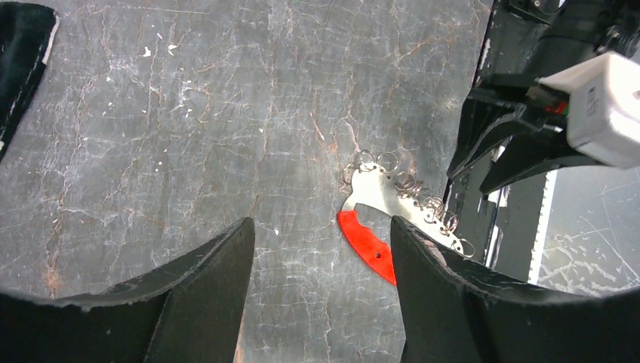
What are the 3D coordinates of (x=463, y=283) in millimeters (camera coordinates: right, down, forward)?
(33, 24, 76)

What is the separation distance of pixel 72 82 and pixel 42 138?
0.060m

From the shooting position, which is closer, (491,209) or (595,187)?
(491,209)

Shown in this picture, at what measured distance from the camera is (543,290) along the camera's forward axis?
0.072 meters

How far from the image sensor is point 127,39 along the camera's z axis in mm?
332

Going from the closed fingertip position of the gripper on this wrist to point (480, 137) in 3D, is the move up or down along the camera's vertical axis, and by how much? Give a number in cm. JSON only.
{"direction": "up", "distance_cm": 5.8}

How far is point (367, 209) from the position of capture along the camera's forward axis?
0.345 m

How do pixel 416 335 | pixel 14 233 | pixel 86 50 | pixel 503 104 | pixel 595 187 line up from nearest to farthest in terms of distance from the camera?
pixel 416 335, pixel 503 104, pixel 14 233, pixel 86 50, pixel 595 187

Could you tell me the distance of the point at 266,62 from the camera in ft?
1.161

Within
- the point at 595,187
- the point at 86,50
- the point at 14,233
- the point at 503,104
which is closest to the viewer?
the point at 503,104

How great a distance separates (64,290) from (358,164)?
0.297 m

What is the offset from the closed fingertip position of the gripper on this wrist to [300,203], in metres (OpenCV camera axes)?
(-0.023, 0.002, 0.185)

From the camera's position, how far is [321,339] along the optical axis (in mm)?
315

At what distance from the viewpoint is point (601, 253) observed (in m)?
0.380

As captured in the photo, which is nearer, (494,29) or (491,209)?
(491,209)

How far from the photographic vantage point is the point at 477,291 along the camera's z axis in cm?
6.9

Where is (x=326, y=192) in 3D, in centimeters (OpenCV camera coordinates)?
(0.1, 1.0, 34.1)

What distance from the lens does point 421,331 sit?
102 millimetres

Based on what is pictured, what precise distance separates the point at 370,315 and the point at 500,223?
0.590 feet

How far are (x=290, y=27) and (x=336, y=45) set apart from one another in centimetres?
5.5

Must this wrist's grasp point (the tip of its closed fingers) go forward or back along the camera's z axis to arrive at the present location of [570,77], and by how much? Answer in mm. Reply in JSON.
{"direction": "forward", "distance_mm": 50}

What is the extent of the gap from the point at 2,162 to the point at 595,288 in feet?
2.049

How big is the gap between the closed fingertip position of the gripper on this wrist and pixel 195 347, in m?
0.078

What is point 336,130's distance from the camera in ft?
1.163

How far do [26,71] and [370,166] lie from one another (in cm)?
33.9

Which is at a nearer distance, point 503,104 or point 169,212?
point 503,104

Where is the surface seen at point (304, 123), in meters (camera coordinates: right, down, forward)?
(-0.022, -0.063, 0.349)
